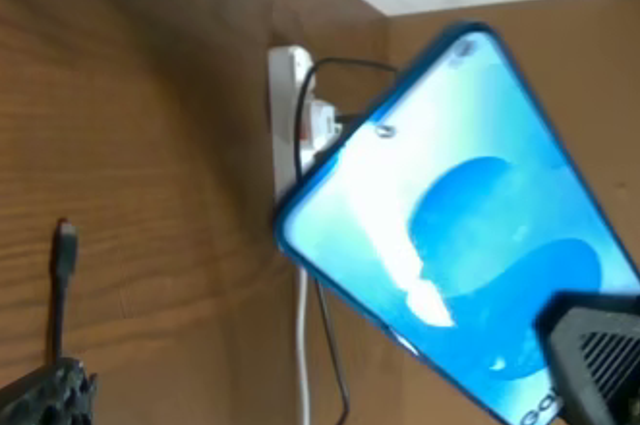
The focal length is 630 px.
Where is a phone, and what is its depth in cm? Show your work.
Pixel: (439, 219)
Endpoints: (395, 338), (555, 140)
Size in pixels = √((555 − 395)² + (338 − 140)²) = 255 px
Physical size ≈ 7.2 cm
Depth = focal length × physical size ÷ size in pixels = 630 × 7.2 ÷ 255 = 17.8 cm
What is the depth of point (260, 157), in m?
0.603
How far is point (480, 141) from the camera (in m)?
0.163
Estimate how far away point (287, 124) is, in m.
0.622
